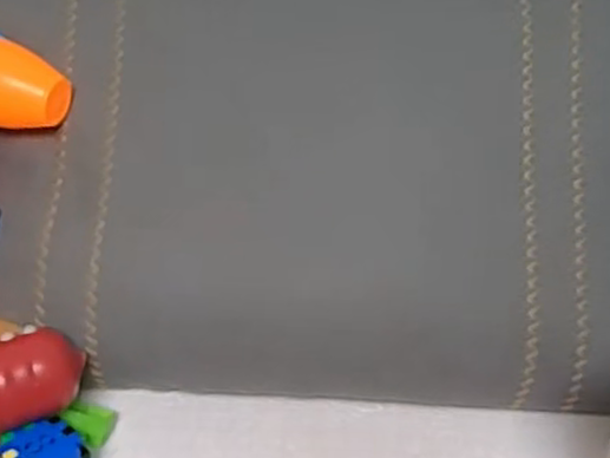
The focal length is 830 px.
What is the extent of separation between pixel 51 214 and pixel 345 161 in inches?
9.03

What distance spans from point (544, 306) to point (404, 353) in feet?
0.357

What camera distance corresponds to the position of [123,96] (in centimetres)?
63.5

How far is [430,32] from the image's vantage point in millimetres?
644

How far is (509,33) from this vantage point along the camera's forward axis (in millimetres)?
629

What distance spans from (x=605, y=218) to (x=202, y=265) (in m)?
0.314

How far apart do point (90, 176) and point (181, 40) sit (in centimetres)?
12.8

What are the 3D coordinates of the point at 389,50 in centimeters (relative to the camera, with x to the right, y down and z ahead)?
(6.7, -14.1, 64.8)

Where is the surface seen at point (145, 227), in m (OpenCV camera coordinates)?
(-0.121, -0.002, 0.625)

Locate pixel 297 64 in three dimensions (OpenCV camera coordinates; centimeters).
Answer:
(-0.6, -13.0, 64.9)

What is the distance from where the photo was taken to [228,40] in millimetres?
645

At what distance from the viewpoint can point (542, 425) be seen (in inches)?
26.38

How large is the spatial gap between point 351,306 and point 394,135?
137 millimetres

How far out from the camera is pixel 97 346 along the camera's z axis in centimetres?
62.2

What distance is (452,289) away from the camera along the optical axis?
2.072 feet

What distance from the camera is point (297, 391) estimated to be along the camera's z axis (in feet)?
2.079

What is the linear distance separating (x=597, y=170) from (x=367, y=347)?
0.745 ft

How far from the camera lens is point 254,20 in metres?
0.649
